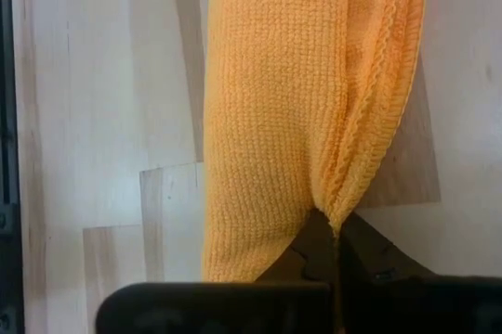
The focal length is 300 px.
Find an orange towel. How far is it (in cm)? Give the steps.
Position in the image: (311, 58)
Opposite edges: (204, 139), (389, 141)
Apparent span = √((389 − 204)² + (141 − 139)²) = 185 px
Real span ≈ 5.8 cm
Distance = focal length × real span ÷ apparent span = 300 × 5.8 ÷ 185 = 9.4 cm
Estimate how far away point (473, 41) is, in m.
0.09
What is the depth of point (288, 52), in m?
0.09
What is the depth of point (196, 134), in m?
0.12
